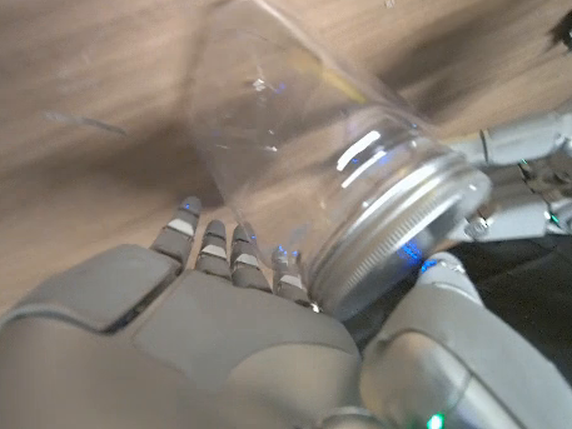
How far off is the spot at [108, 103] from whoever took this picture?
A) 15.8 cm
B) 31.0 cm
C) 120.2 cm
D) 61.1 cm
A
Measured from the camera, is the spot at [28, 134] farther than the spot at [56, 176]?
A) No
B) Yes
A
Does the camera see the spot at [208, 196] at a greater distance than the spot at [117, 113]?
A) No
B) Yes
B
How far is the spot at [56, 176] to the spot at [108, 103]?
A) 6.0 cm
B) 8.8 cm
A
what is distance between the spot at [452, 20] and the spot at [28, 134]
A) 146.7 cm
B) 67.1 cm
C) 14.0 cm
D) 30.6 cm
D
